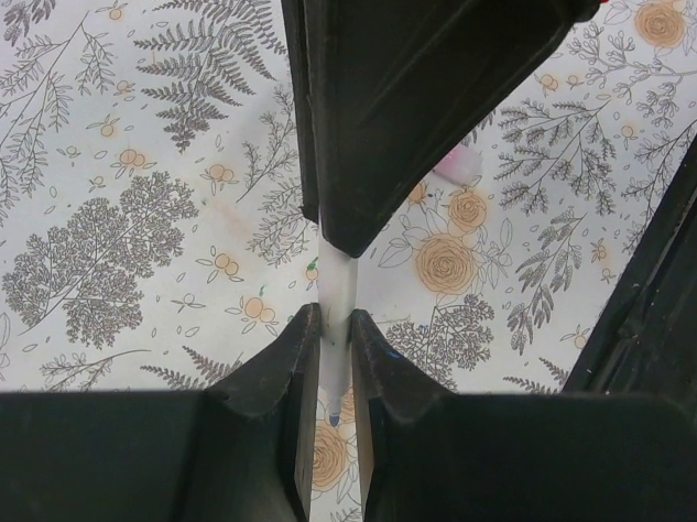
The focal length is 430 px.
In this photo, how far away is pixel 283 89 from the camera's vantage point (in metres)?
0.301

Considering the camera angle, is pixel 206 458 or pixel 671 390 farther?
pixel 671 390

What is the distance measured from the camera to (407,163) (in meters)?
0.119

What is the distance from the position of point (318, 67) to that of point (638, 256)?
11.62 inches

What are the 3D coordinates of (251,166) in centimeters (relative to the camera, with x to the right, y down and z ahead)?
(-6.5, -6.3, 28.9)

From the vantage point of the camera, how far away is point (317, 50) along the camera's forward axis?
0.096m

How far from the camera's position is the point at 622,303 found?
0.296 metres

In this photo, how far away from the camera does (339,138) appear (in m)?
0.108

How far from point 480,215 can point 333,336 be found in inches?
7.43

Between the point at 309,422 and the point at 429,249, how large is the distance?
20.1cm

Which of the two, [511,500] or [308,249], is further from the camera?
[308,249]

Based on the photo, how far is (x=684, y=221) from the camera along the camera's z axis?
310 millimetres

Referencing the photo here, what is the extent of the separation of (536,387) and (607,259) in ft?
0.336

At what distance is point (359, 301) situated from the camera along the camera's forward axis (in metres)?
0.280

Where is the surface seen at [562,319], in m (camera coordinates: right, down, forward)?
(0.143, 0.039, 0.289)

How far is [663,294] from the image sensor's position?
30.0cm

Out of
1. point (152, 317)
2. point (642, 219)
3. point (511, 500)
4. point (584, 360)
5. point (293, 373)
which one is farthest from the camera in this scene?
point (642, 219)

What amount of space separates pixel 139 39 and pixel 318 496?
0.327m

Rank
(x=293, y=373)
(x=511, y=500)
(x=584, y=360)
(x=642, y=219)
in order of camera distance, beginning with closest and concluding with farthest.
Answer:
1. (x=511, y=500)
2. (x=293, y=373)
3. (x=584, y=360)
4. (x=642, y=219)

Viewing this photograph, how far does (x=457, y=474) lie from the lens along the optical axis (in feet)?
0.105

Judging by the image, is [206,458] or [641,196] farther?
[641,196]

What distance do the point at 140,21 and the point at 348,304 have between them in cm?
28.4

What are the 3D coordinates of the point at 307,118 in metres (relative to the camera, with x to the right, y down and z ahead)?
(-0.011, -0.039, 0.117)
